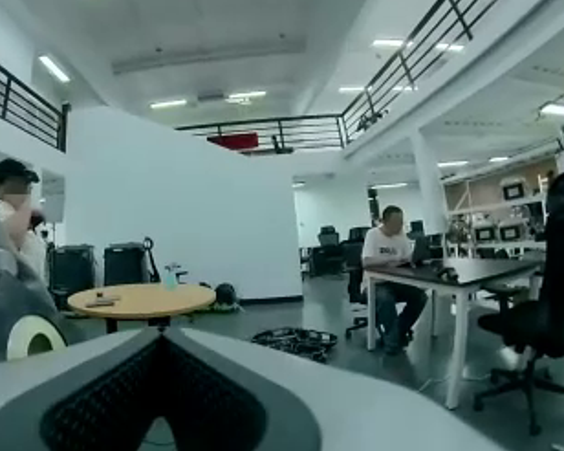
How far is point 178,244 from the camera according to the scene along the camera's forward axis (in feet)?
12.485

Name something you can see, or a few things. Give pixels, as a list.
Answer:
- office chair [557,283]

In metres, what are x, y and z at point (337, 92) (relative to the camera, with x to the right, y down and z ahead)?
(1.691, -3.509, 7.451)

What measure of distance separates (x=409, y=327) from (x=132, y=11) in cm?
620.8

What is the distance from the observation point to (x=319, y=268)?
241.05 inches

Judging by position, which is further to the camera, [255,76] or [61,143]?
[255,76]

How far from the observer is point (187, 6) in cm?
408.5

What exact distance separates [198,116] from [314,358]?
7167 mm

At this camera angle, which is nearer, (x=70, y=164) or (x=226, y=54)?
(x=70, y=164)

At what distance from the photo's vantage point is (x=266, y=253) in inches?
164.20

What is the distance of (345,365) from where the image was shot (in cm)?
219.6

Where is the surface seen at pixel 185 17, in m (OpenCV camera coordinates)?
(-1.556, -4.079, 4.342)

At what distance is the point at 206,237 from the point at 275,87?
5.397m

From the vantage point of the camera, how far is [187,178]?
3.882m

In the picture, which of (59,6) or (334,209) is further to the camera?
(334,209)

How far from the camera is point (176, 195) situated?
382.5 cm

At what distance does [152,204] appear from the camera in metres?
3.717

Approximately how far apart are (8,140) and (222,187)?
3.099 m
